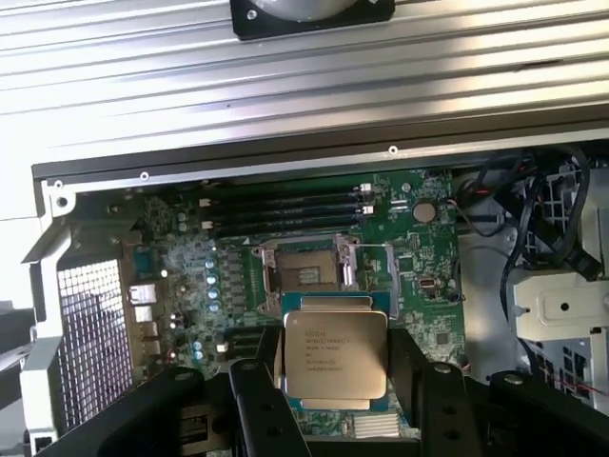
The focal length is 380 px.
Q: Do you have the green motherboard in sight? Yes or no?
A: Yes.
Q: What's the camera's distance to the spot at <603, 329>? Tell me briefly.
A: Looking through the camera, the spot at <603, 329> is about 27.0 centimeters away.
